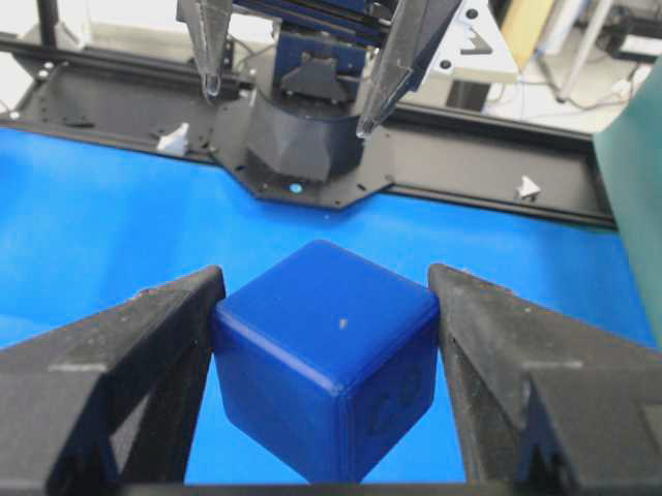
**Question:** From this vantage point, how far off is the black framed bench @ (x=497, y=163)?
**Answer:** ~776 millimetres

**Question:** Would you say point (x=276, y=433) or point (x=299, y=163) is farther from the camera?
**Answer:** Point (x=299, y=163)

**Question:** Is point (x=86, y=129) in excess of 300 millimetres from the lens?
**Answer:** Yes

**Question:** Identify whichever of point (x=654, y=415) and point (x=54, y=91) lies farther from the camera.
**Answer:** Point (x=54, y=91)

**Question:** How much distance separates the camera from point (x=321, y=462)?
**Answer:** ~141 millimetres

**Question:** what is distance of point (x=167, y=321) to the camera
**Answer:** ~117 millimetres

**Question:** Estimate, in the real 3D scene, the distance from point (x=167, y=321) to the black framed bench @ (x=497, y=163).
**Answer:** ~706 millimetres

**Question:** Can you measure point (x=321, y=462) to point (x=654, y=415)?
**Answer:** ~78 millimetres

